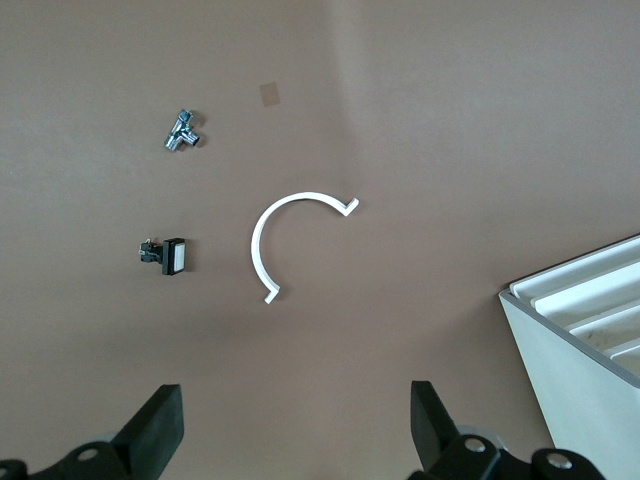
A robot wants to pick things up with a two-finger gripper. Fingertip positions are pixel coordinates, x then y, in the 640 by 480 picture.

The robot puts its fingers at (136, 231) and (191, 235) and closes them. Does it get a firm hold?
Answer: No

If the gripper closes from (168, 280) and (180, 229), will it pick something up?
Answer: Yes

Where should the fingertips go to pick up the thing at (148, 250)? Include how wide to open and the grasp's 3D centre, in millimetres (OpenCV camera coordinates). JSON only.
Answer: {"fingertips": [[165, 282], [170, 226]], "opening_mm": 86, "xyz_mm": [-230, 15, 573]}

